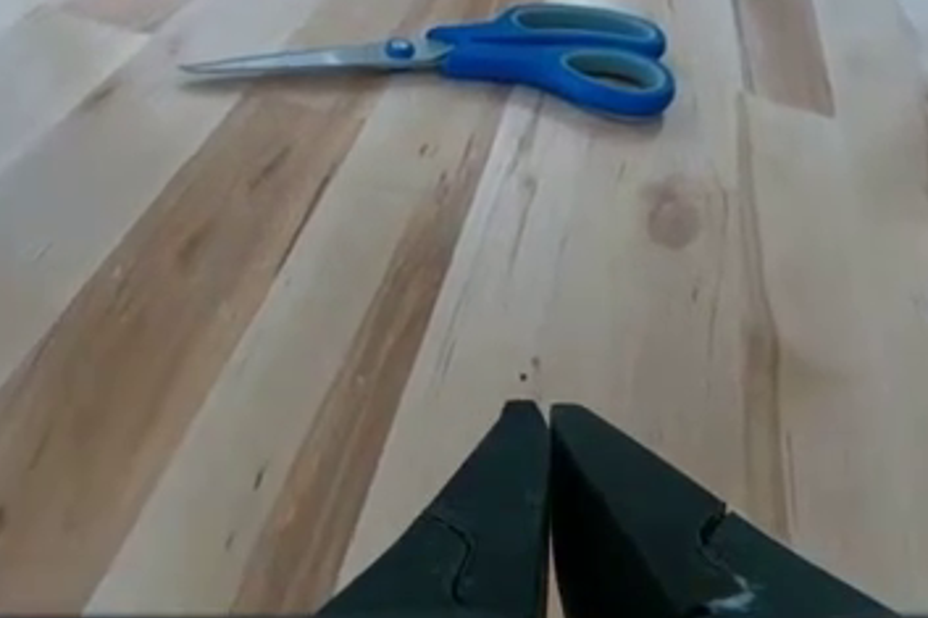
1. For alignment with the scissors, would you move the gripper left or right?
right
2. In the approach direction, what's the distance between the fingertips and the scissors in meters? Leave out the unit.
0.249
